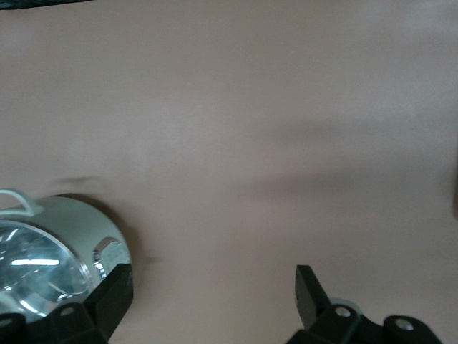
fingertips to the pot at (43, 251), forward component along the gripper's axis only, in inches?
It's 11.4in.
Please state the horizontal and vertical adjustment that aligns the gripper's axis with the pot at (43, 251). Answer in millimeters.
Shift 306mm left and 91mm down.
